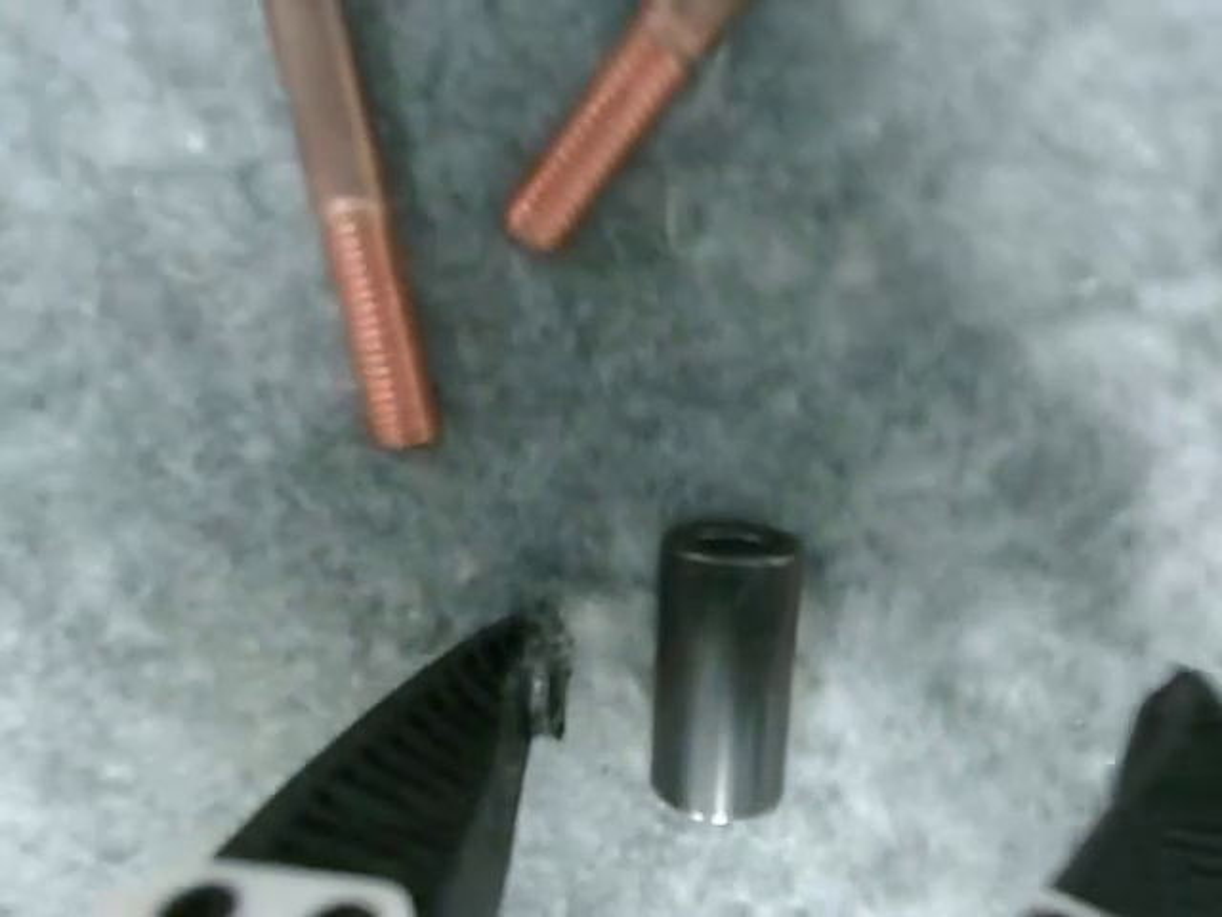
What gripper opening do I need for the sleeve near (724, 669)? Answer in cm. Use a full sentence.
From the image, the width of the sleeve near (724, 669) is estimated at 1.8 centimetres.
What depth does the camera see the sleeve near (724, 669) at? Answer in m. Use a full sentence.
Looking through the camera, the sleeve near (724, 669) is about 0.107 metres away.
